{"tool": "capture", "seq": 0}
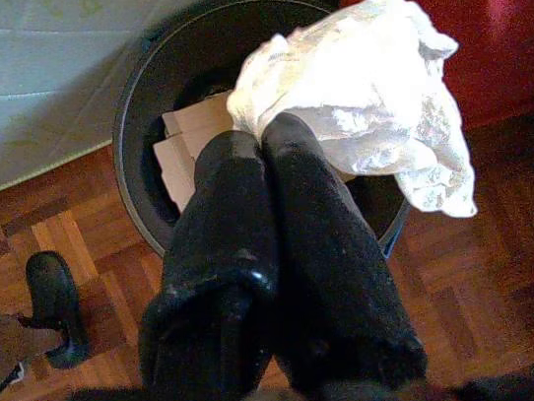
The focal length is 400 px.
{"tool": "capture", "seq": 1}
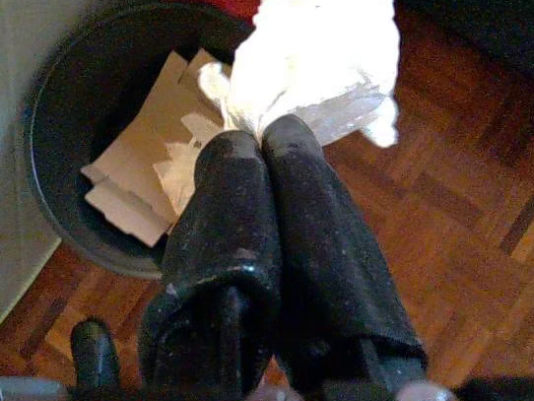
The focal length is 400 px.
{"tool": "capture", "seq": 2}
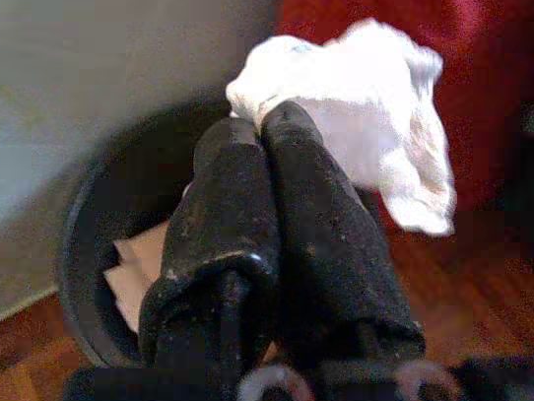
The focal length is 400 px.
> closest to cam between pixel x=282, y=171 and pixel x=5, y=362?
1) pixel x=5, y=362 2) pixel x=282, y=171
2)
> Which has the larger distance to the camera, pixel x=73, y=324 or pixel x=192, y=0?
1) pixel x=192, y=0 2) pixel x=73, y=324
2)
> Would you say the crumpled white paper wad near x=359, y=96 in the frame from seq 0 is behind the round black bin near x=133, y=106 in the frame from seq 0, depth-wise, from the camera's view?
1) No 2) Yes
1)
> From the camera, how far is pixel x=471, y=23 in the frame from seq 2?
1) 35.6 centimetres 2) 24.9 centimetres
2)
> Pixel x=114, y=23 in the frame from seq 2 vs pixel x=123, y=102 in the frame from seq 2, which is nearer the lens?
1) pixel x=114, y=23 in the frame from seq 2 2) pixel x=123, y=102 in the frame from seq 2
1)
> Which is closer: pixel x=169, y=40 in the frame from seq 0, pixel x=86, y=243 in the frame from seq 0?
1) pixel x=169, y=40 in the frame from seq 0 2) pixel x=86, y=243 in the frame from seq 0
1)
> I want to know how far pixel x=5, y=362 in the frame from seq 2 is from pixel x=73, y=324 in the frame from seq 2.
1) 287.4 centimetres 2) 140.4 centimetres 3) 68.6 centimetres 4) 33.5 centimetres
4)
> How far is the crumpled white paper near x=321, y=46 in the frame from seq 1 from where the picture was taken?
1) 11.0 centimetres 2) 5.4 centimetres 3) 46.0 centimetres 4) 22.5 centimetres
1)
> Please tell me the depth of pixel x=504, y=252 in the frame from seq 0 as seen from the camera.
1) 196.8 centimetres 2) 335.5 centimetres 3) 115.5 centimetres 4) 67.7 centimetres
4)
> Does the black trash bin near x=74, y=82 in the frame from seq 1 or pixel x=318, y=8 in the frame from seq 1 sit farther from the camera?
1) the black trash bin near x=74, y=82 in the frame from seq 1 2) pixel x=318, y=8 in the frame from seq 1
1)
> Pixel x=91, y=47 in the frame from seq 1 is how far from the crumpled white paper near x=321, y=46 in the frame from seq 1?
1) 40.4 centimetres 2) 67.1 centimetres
1)
